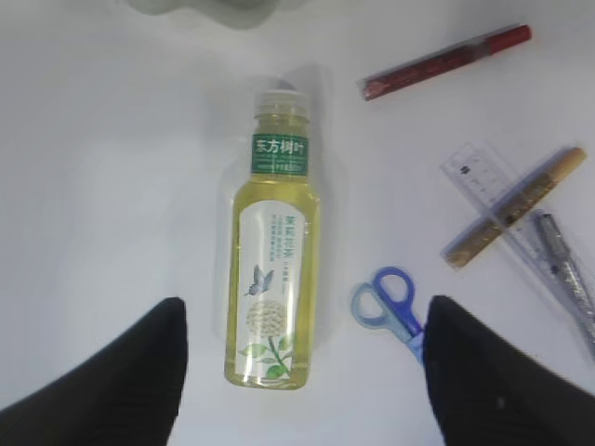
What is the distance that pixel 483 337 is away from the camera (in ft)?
0.31

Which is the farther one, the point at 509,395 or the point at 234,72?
the point at 234,72

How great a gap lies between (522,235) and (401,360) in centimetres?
13.6

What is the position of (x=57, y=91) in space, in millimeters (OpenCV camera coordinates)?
(-189, -91, 362)

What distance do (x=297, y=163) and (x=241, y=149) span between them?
67 millimetres

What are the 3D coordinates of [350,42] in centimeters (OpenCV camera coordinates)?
(4.1, -12.8, 35.6)

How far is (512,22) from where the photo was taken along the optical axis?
1.158 ft

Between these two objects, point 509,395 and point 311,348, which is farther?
point 311,348

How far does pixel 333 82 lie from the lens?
1.172 ft

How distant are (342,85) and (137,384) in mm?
306

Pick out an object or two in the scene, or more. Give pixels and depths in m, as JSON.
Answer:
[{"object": "bottle", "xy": [272, 243], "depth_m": 0.301}]

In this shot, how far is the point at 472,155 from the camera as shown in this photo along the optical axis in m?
0.36

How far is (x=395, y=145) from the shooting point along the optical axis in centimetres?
35.8

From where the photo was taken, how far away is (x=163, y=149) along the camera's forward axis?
0.36 metres

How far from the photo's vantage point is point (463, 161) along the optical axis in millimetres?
357

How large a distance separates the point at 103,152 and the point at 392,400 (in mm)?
303

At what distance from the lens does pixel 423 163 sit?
1.176 feet
